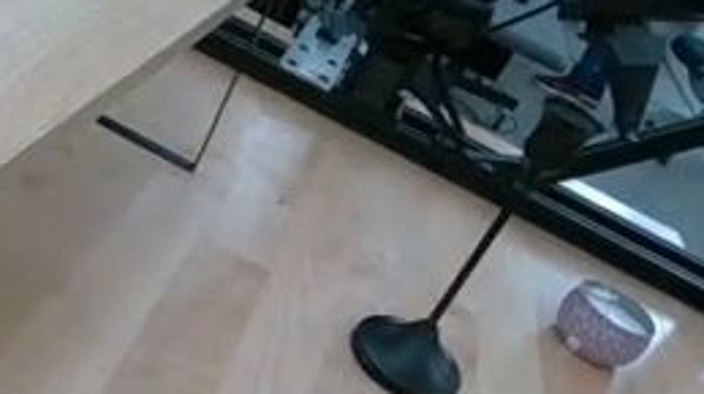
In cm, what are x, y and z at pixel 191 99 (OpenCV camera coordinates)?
(-12.6, -7.6, 68.7)

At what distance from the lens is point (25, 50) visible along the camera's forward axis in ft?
0.924

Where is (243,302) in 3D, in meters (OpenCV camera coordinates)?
(-0.062, 0.059, 0.488)

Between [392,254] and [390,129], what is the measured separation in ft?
0.640

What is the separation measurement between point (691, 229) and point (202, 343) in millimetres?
620

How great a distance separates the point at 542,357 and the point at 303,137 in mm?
256

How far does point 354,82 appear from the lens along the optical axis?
0.804 metres

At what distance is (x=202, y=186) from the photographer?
57.9 centimetres

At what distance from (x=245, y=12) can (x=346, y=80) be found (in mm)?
135

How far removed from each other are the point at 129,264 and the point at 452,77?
1.545ft

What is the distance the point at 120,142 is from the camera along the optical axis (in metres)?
0.573

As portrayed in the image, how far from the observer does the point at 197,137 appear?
635mm

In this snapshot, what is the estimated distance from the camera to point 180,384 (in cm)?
40.4

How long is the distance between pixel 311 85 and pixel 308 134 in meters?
0.066

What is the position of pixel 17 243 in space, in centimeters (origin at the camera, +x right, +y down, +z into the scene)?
(-17.2, 2.2, 43.3)

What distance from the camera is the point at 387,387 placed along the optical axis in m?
0.483

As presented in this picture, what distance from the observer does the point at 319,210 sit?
2.066 ft

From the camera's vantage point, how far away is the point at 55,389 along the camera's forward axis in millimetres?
360
